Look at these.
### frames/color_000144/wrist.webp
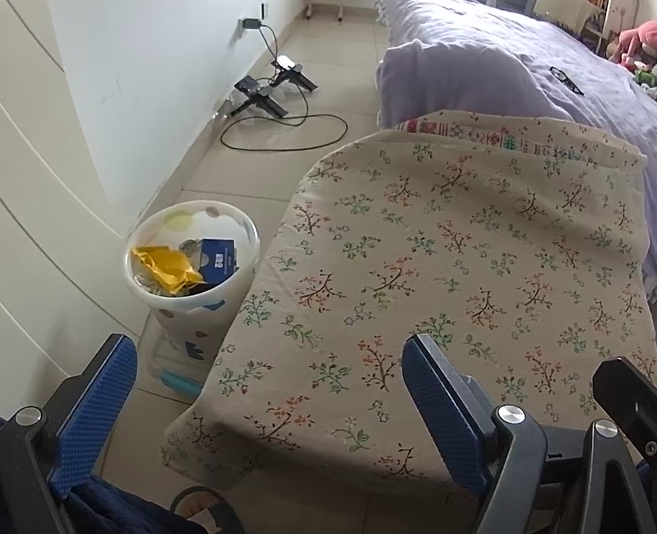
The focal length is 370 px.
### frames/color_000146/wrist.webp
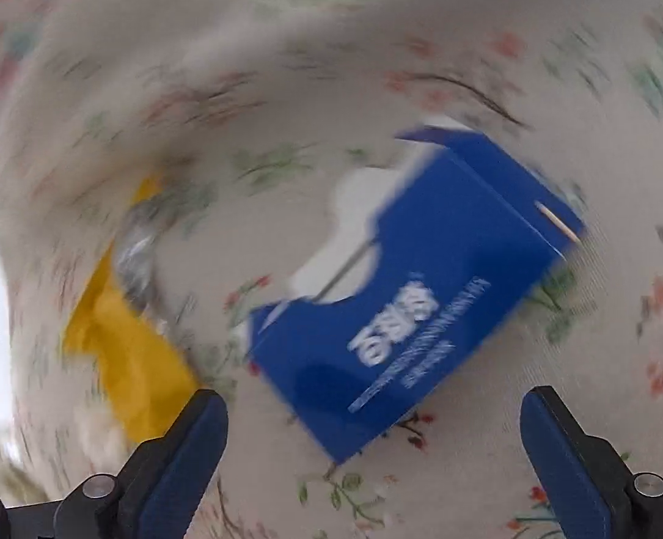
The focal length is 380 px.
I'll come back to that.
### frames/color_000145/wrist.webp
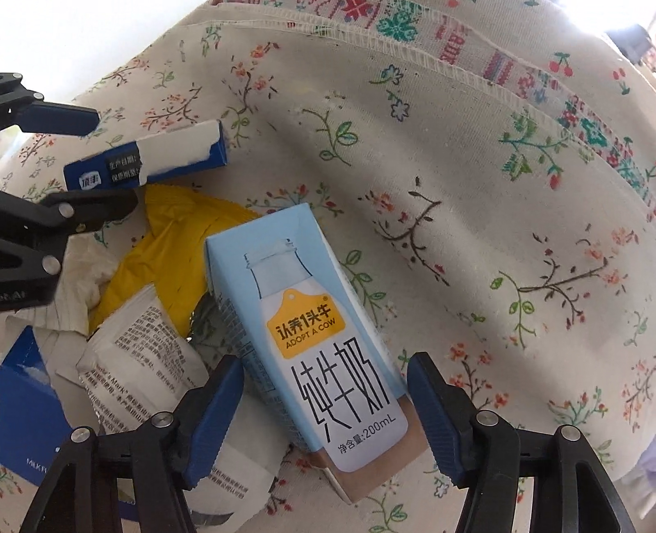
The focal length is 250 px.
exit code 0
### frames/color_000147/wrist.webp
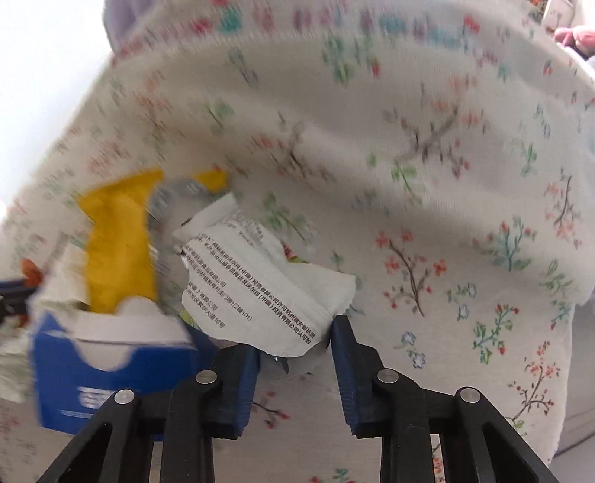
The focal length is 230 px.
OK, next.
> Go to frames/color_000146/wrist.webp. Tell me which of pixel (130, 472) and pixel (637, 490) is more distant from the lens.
Pixel (130, 472).
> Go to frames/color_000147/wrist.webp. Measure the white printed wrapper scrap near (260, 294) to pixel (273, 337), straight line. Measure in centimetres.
Approximately 2.0 cm.
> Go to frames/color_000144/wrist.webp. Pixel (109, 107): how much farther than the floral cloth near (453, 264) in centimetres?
Approximately 13.3 cm.
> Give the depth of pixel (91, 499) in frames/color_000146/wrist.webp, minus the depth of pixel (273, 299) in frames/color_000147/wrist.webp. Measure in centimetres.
-4.1 cm.
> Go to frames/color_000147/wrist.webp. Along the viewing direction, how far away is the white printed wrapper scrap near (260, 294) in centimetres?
Approximately 10.2 cm.
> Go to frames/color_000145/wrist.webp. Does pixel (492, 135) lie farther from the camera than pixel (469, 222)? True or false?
False.
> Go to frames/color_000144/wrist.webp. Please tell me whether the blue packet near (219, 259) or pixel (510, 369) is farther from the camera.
The blue packet near (219, 259).
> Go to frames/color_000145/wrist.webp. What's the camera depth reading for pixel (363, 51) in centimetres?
Approximately 11.0 cm.
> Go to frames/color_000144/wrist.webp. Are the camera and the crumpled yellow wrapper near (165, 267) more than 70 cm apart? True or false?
False.
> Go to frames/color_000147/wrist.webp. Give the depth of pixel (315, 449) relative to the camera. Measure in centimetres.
Approximately 14.0 cm.
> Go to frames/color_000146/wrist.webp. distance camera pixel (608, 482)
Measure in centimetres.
Approximately 5.8 cm.
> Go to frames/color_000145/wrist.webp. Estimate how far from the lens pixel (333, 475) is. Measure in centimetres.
Approximately 8.6 cm.
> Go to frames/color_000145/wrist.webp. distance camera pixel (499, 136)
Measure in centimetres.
Approximately 10.2 cm.
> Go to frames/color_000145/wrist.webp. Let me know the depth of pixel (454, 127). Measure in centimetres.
Approximately 11.0 cm.
